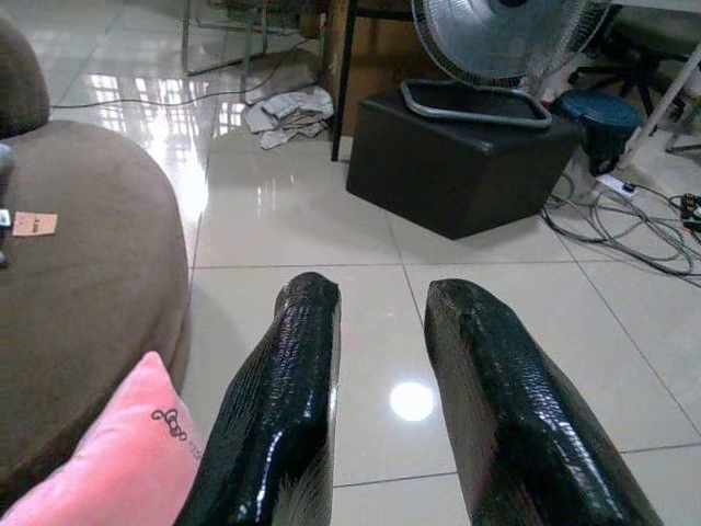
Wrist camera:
Which object has the greater depth, the point at <383, 273> or the point at <620, 168>? Answer: the point at <620, 168>
I want to know how far the point at <554, 66> is from the camera. A rough figure will do. Write numbers in words. Answer: one hundred five centimetres
Can you measure the point at <140, 229> to the point at <371, 413>? A rough figure will do. Write numbers in words. Answer: fifty-three centimetres
How much farther into the scene does the point at <371, 413> lie than the point at <140, 229>? A rough figure will do. Write numbers in words. Answer: twenty-two centimetres
Tell me the distance from the camera to the point at <664, 228>. A rough figure will do. Write numbers in words. Answer: one hundred thirty-nine centimetres
What's the camera's distance to the point at <590, 281>? A rough figure will do. Write numbers in words. Answer: one hundred nineteen centimetres
So how far is the point at <620, 168> from the point at <383, 273>? A rough figure will do. Write numbers in words. Answer: one hundred ten centimetres
